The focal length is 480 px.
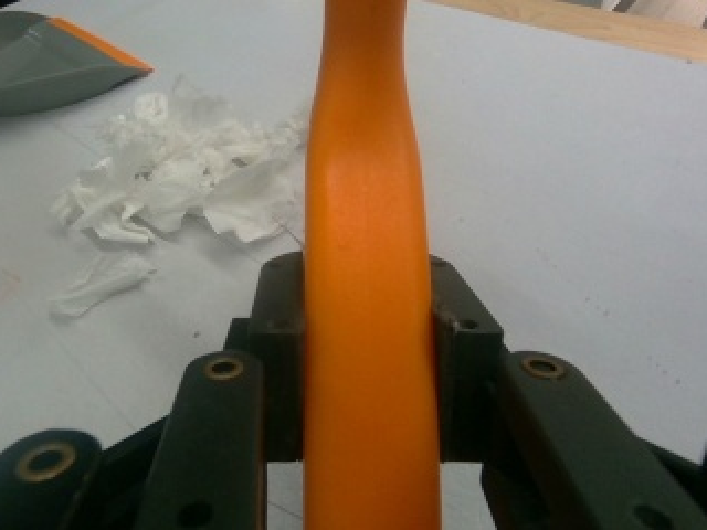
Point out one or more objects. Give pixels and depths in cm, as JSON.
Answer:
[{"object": "scraps", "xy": [175, 175], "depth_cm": 24.8}]

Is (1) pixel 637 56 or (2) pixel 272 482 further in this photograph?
(1) pixel 637 56

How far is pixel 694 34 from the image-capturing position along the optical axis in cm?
40.0

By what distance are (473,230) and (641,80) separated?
0.18 m

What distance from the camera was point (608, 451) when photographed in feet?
0.18

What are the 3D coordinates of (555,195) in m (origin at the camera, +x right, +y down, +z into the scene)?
(0.105, -0.037, 0.261)

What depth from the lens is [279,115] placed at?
322mm

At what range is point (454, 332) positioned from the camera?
0.08 m

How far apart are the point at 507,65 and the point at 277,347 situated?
337 millimetres

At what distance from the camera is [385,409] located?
0.253ft

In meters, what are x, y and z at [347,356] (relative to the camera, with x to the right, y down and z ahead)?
(-0.001, 0.015, 0.080)

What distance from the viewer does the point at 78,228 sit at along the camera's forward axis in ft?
0.79

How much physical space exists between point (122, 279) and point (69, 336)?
3.7cm

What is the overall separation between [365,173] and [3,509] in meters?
0.07

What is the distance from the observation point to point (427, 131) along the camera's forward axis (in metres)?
0.30

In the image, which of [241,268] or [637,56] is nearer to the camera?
[241,268]

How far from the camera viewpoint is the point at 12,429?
0.605 ft

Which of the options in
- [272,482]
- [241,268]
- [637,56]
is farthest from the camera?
[637,56]
